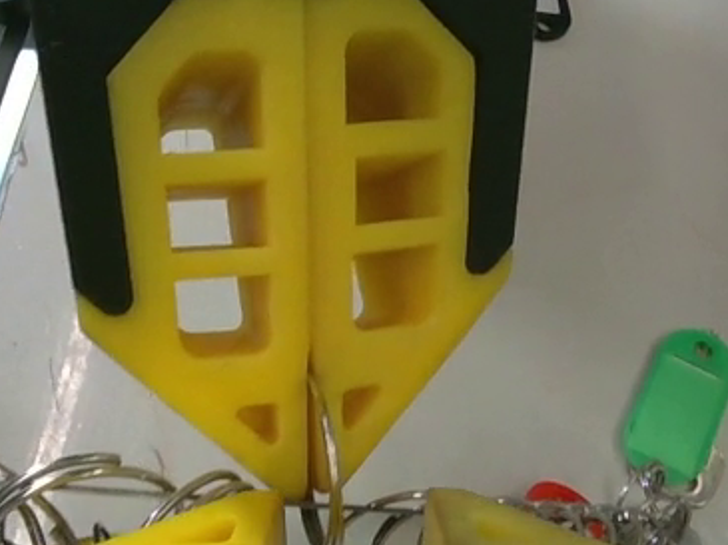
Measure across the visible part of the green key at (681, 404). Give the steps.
Real size ~ 2.3 cm
Endpoints: (640, 390), (721, 419)
Size in pixels = sqrt((721 - 640)**2 + (419 - 390)**2) = 86 px
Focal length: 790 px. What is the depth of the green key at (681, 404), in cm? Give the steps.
Depth = focal length * real size / size in pixels = 790 * 2.3 / 86 = 21.1 cm
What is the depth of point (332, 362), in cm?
9.2
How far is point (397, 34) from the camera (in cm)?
8.3
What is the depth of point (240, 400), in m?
0.090
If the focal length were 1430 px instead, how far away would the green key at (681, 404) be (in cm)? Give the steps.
Depth = focal length * real size / size in pixels = 1430 * 2.3 / 86 = 38.2 cm
